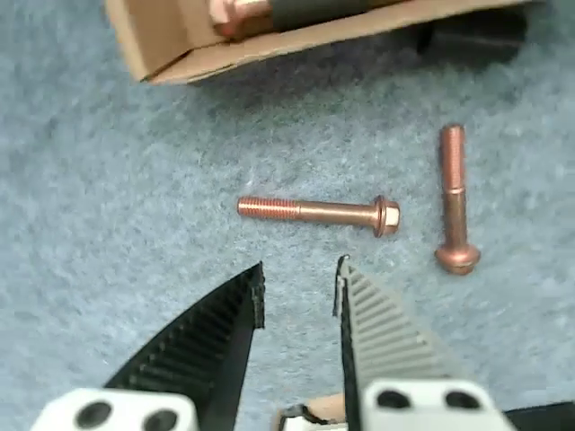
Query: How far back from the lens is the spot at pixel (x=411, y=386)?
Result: 7.6 centimetres
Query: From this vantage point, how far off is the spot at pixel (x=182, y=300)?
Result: 22.4 centimetres
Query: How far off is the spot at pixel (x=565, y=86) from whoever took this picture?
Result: 16.3 centimetres
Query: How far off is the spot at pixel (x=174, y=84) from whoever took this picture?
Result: 16.7 centimetres
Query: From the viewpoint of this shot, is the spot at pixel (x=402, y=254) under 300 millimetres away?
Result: yep
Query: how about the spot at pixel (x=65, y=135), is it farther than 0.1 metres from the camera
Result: yep
